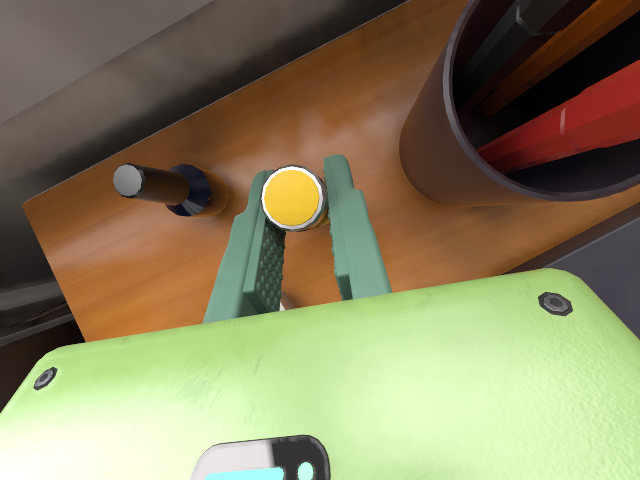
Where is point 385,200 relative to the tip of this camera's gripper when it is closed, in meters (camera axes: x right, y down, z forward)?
(0.053, 0.012, 0.036)

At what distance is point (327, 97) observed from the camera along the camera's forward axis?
0.17 meters

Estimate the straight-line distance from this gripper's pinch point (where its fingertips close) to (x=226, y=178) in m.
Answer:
0.07

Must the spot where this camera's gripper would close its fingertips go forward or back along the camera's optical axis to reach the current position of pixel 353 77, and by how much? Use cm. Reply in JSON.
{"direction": "forward", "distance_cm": 3.2}

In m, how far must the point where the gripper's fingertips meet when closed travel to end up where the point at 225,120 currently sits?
0.09

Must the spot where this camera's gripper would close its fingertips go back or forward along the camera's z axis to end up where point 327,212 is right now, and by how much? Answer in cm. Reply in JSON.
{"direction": "back", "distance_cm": 3.4}

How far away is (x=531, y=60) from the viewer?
0.364ft

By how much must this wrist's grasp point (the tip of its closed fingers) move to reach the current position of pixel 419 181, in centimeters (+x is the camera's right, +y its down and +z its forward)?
(6.8, 0.4, 1.5)

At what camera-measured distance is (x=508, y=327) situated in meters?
0.04

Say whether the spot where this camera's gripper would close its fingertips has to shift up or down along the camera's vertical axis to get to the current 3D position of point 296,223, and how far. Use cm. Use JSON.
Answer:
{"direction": "down", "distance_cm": 3.3}

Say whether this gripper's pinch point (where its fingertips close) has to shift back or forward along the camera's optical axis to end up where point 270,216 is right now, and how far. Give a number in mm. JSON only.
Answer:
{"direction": "back", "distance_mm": 47}

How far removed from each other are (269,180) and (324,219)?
0.098ft

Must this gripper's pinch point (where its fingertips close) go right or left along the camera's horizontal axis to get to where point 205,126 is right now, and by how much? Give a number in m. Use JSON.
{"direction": "left", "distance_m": 0.072}

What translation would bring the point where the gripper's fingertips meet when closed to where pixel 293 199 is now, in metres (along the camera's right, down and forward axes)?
(-0.001, 0.024, -0.049)

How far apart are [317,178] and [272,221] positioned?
0.02 m

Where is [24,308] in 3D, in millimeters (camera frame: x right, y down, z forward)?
(-894, 207, 793)

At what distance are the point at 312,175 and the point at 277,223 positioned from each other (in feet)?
0.07

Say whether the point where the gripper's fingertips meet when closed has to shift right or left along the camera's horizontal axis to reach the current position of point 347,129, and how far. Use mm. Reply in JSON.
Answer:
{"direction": "right", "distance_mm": 27}

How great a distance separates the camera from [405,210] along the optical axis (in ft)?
0.58

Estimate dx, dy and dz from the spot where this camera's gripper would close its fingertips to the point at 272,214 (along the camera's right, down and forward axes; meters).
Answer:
(-0.008, 0.030, -0.048)
